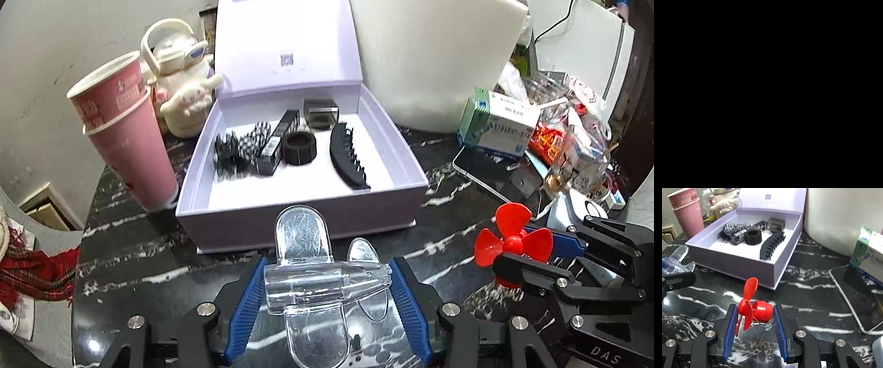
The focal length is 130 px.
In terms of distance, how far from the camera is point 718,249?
0.327m

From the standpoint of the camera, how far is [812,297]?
22.4 centimetres

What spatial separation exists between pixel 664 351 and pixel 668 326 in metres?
0.189

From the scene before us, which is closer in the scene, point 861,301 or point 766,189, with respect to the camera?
point 861,301

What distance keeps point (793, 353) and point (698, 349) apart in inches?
2.09

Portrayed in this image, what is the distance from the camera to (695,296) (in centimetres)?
22.8

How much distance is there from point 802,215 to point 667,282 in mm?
369

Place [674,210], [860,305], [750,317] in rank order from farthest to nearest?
[674,210] > [860,305] > [750,317]

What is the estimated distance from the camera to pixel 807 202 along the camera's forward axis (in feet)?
1.085

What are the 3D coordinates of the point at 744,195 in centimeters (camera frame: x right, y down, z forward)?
(-8.6, -27.1, 37.8)

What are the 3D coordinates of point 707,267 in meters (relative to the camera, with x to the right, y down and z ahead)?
(-0.148, -0.024, 0.281)

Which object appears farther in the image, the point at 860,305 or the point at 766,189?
the point at 766,189

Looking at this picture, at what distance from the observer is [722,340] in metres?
0.069

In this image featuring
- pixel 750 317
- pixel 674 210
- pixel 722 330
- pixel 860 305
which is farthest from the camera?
pixel 674 210

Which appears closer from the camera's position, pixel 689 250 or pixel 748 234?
pixel 689 250

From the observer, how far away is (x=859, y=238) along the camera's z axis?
8.73 inches

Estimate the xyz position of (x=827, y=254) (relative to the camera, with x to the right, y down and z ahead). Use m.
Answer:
(0.135, -0.055, 0.304)

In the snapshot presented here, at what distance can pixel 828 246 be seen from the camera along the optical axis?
0.315 metres

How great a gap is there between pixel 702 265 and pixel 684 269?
160 millimetres

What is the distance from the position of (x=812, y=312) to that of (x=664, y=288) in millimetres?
203

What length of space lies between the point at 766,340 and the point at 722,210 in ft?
1.309

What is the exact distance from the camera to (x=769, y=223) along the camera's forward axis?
1.154 feet

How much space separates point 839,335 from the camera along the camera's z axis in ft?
0.570
